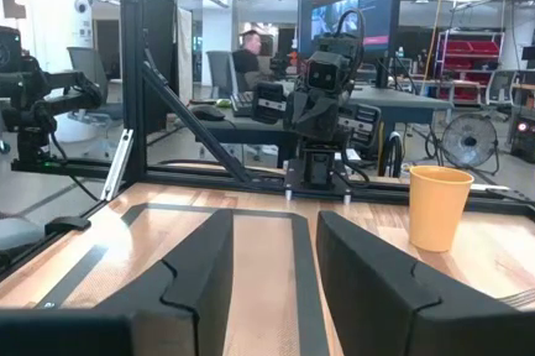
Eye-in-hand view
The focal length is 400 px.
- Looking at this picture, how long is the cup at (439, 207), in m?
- Roughly 0.121 meters.
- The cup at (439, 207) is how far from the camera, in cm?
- Roughly 53.2 centimeters.
